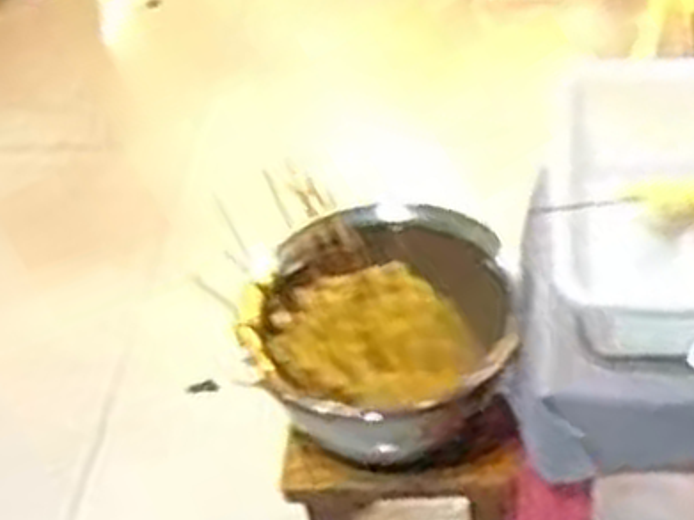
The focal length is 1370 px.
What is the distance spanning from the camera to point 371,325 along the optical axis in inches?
60.50

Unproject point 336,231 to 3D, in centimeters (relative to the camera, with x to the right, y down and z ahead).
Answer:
(-1.0, -3.1, 151.1)

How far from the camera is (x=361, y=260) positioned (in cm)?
151.7

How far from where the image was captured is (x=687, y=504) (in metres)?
1.710

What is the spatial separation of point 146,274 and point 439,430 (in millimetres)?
889

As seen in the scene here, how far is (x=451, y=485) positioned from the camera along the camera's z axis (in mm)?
1475

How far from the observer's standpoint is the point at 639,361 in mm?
1279

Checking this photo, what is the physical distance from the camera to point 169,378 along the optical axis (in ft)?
6.811

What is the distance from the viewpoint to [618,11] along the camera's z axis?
281.8 centimetres

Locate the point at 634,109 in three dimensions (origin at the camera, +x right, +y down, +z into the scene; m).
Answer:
(0.299, -0.156, 1.404)

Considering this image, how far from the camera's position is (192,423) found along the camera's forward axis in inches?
79.18

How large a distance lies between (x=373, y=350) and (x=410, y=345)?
4.2 centimetres

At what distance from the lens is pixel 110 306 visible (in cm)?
228.8

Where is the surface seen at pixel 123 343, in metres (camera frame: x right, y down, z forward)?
(-0.335, 0.124, 2.217)
